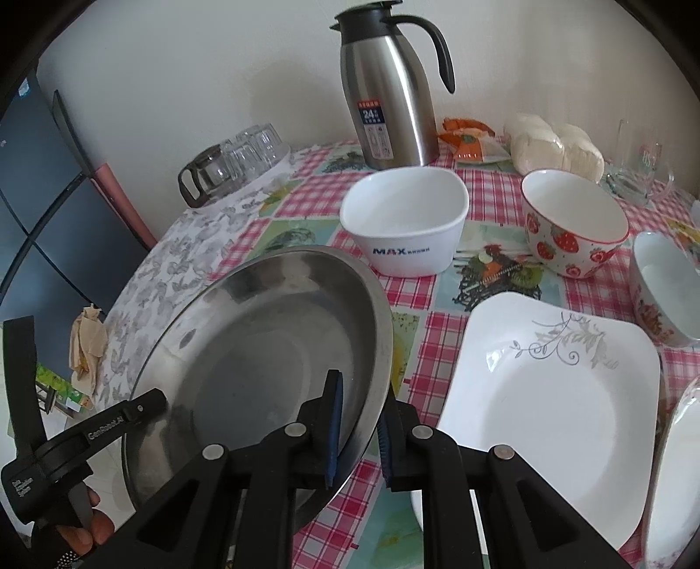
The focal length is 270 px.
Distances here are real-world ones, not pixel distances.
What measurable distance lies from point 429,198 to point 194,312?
0.840 feet

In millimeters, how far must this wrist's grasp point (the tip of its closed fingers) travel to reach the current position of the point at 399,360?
76

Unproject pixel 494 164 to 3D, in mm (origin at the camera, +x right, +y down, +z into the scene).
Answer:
(205, -212, 317)

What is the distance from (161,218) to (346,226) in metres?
1.327

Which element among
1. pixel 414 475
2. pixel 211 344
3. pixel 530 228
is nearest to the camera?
pixel 414 475

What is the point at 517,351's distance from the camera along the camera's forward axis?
162mm

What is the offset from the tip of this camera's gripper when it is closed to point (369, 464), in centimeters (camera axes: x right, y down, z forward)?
(0.8, 6.7, 2.9)

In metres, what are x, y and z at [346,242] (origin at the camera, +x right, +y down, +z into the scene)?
(-0.009, -0.074, 0.295)

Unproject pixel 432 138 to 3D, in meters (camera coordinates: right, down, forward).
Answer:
(0.119, -0.261, 0.340)

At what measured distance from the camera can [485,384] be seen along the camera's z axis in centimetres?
15.7

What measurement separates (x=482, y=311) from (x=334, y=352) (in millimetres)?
103

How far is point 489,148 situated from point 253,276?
354 mm

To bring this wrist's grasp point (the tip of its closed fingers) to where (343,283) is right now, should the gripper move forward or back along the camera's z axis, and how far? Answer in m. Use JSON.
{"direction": "forward", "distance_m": 0.053}

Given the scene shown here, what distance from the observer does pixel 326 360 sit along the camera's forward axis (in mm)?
174

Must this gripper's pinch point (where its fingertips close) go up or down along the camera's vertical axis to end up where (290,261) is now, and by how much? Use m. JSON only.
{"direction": "up", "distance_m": 0.076}

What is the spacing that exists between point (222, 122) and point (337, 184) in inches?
20.29

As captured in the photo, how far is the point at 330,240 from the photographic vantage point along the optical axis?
305mm

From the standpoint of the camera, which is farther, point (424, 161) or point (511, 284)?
point (424, 161)

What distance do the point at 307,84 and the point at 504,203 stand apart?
0.495m

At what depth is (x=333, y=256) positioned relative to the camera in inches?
7.29

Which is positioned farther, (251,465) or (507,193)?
(507,193)

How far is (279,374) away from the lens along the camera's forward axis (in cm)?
18.3

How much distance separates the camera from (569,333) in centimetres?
15.0

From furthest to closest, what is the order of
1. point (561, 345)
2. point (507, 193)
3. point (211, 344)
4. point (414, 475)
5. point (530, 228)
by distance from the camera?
point (507, 193) > point (211, 344) > point (530, 228) > point (561, 345) > point (414, 475)

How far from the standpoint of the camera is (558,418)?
131 millimetres

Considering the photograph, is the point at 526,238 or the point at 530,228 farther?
the point at 526,238

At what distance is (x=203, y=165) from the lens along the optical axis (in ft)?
1.499
